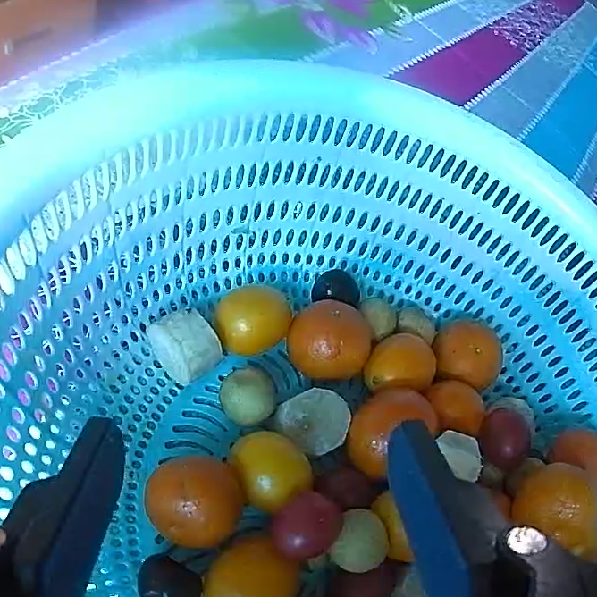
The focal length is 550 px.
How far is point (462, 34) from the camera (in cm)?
51.3
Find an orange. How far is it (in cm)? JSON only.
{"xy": [327, 340], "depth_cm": 25.2}
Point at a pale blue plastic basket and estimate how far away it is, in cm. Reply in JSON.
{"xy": [168, 190], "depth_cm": 22.0}
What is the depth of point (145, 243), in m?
0.230
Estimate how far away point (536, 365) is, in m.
0.278
